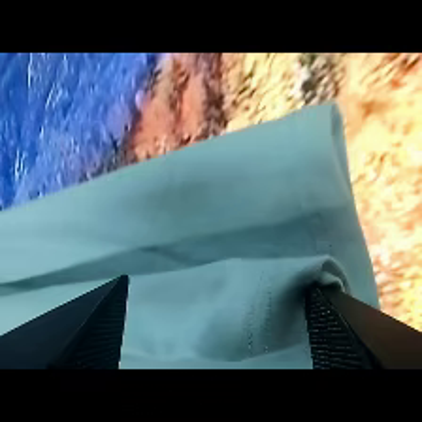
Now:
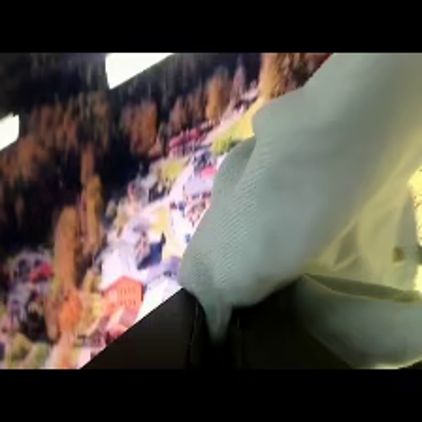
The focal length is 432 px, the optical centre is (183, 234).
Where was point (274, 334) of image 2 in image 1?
on the gripper
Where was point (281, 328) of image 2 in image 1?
on the gripper
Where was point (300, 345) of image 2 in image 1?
on the gripper
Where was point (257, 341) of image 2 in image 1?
on the gripper
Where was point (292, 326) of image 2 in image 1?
on the gripper
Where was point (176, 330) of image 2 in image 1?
on the gripper
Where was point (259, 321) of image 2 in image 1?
on the gripper
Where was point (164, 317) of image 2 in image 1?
on the gripper
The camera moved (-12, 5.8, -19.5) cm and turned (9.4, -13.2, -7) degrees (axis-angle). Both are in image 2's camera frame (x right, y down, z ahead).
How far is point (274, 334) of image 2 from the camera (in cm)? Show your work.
Same point in image 1: it moves with the camera, so can't triangulate
Depth by eye ≈ 11.2 cm
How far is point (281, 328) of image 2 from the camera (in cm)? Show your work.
Same point in image 1: it moves with the camera, so can't triangulate
Depth by eye ≈ 11.6 cm
